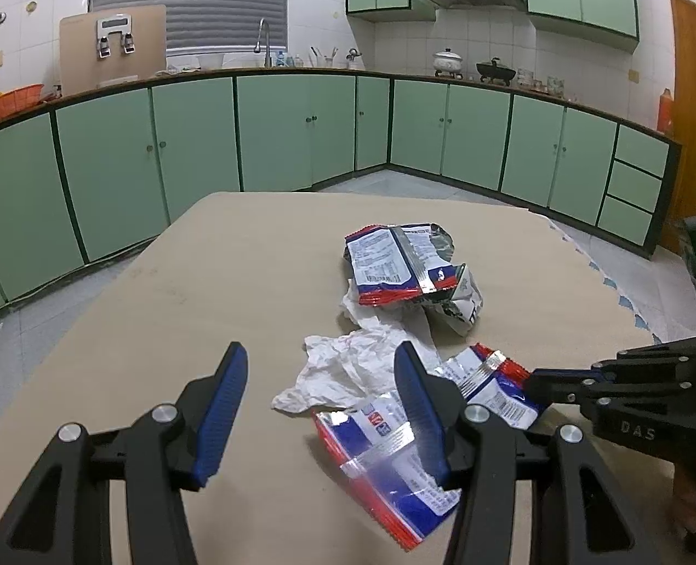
**How far is the crushed white carton located at (462, 304) from where the picture was taken? Answer in m.**
By my estimate, the crushed white carton located at (462, 304) is 0.24 metres from the camera.

**distance camera the crumpled white tissue located at (347, 363)
Answer in m.**
From the lens, the crumpled white tissue located at (347, 363) is about 0.20 metres away.

**Length of the straight line joining the crushed white carton located at (462, 304) and the wrapper located at (391, 468)? Answer in m.**
The distance from the crushed white carton located at (462, 304) to the wrapper located at (391, 468) is 0.13 metres.

**If I drew a straight line from the crumpled white tissue located at (347, 363) to the point at (223, 315), how long would it be? Answer in m.**
Straight-line distance, the crumpled white tissue located at (347, 363) to the point at (223, 315): 0.12 metres.

**Need depth of the wrapper located at (391, 468) from the camera. Answer in m.**
The wrapper located at (391, 468) lies at roughly 0.15 metres from the camera.

**What's the depth of the point at (129, 303) in this frame? Answer in m.**
The camera sees the point at (129, 303) at a depth of 0.27 metres.

**Estimate the distance from the camera to the point at (223, 315). Answer in m.**
The point at (223, 315) sits 0.26 metres from the camera.

